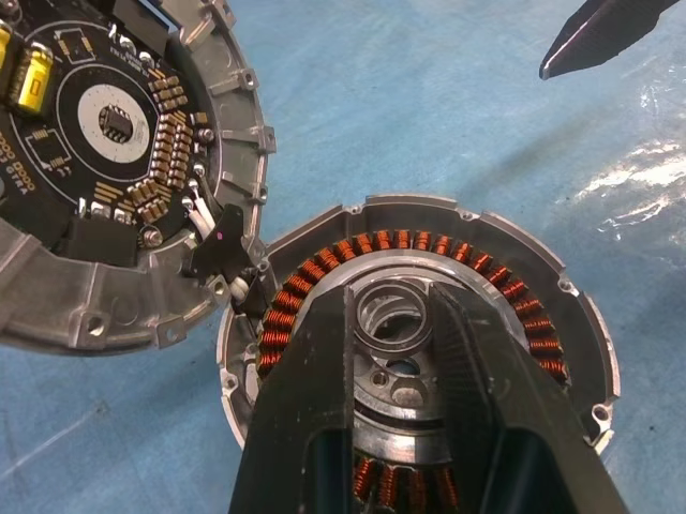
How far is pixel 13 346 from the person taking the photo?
0.06 metres

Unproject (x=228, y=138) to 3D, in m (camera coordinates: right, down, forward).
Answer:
(-0.031, -0.032, 0.109)

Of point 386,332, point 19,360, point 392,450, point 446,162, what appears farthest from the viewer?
point 446,162

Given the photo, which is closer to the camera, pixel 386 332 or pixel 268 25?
pixel 386 332

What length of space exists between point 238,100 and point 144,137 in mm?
31

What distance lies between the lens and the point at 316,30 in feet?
0.90

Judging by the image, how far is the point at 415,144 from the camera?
201 millimetres

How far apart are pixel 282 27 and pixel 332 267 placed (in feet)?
0.74

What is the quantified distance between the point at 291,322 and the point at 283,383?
4.5 cm

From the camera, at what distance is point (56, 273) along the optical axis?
0.228 ft

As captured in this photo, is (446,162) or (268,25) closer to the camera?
(446,162)

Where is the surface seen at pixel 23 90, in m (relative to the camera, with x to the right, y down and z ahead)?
(-0.054, -0.028, 0.069)

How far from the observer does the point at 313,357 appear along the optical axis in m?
0.07

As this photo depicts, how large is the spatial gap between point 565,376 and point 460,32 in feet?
0.82

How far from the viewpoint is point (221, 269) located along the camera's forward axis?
0.10m

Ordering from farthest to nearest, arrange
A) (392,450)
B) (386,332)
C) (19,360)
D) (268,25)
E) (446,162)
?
1. (268,25)
2. (446,162)
3. (19,360)
4. (386,332)
5. (392,450)

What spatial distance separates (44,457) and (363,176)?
0.486ft

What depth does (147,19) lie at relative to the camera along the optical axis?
91 millimetres

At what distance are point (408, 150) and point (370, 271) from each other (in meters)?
0.10

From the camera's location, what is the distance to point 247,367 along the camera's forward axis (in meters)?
0.10

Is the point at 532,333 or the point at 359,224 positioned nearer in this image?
the point at 532,333

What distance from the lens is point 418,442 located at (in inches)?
3.55

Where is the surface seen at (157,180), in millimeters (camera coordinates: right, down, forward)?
(-42, -18, 94)
